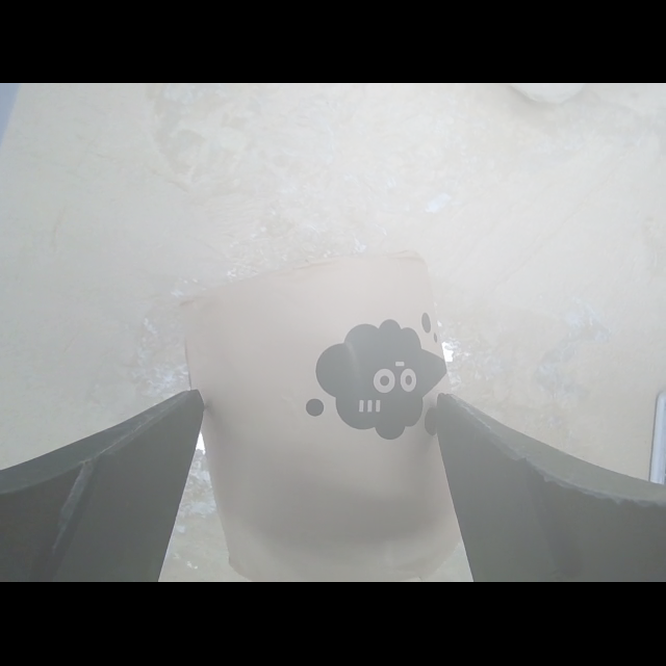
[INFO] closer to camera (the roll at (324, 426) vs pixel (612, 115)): the roll at (324, 426)
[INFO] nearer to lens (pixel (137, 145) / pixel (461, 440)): pixel (461, 440)
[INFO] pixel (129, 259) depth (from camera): 0.229 meters
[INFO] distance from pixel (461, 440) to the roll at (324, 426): 0.043 meters
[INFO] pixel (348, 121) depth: 0.232 meters
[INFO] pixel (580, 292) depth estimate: 0.237 meters
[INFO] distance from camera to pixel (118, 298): 0.229 meters
